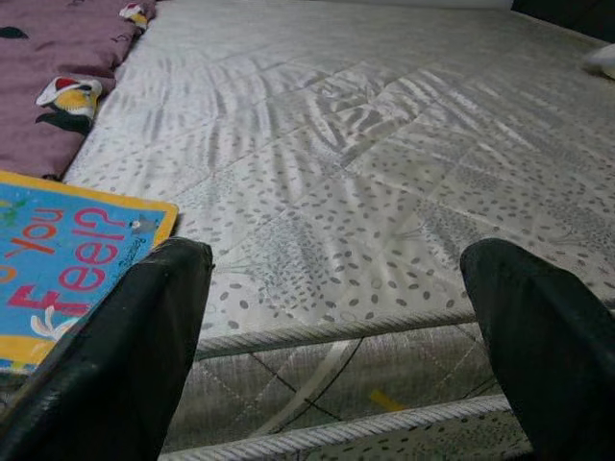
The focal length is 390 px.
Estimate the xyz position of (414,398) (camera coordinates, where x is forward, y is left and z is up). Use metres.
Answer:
(0.275, -0.075, -0.121)

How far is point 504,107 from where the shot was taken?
62.3 centimetres

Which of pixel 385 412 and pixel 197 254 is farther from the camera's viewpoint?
pixel 385 412

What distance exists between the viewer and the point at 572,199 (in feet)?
1.361

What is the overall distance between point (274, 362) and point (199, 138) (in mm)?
305

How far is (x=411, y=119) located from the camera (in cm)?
55.5

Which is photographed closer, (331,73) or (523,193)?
(523,193)

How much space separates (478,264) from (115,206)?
1.020 ft

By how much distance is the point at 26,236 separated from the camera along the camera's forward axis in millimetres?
279

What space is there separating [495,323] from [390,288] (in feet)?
0.689

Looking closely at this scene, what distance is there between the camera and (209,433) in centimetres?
24.9

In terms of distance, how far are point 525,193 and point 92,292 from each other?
1.357 feet

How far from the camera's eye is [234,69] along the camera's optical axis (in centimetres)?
67.0

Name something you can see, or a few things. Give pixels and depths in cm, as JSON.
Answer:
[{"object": "book", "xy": [67, 270], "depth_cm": 26.7}]

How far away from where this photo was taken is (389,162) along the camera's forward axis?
1.473 feet

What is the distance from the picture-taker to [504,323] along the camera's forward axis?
0.084 metres

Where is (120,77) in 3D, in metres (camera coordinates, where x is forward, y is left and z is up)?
(0.604, 0.290, 0.232)

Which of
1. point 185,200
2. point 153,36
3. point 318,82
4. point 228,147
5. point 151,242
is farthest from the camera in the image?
point 153,36
